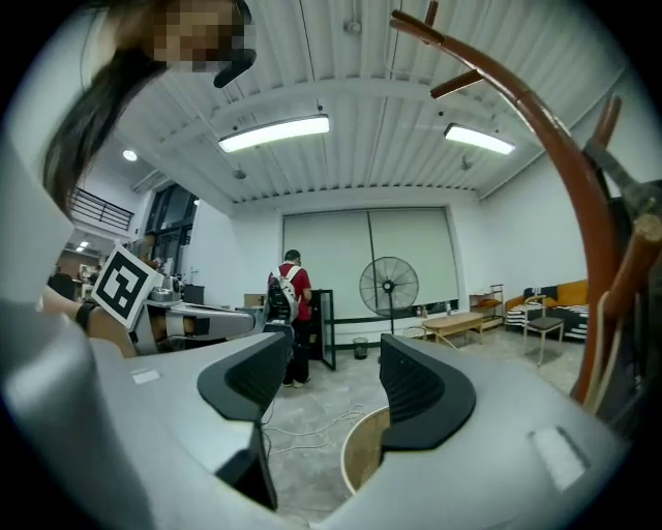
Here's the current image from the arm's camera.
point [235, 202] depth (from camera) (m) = 2.92
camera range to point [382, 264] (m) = 2.05
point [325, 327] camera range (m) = 2.03
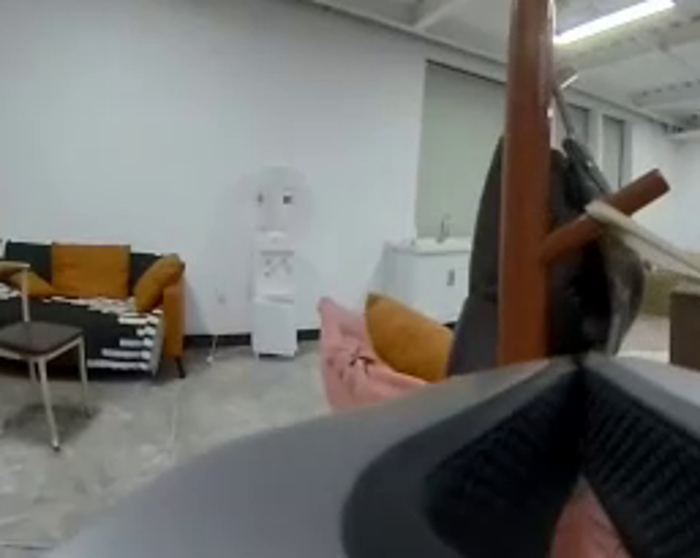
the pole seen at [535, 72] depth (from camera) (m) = 0.22
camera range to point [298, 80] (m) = 3.15
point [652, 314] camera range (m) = 3.36
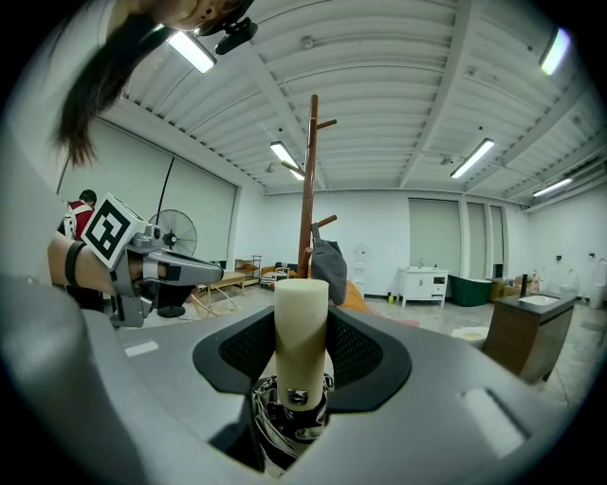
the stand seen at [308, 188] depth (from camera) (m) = 0.42
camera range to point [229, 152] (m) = 2.45
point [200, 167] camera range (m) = 2.36
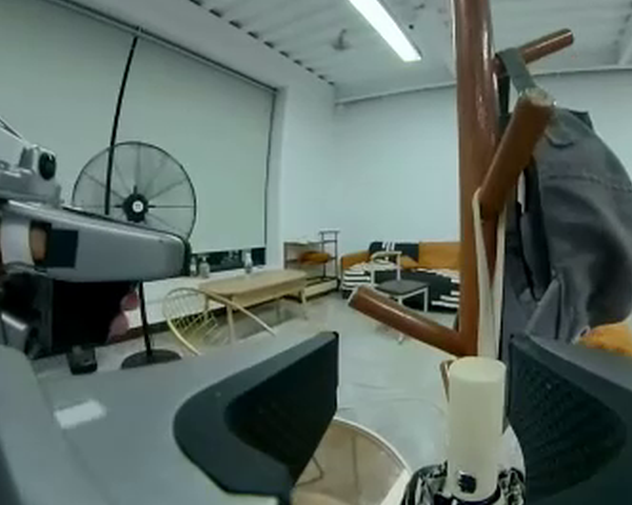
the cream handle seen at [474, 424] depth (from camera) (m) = 0.14
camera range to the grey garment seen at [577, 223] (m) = 0.12
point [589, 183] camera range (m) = 0.11
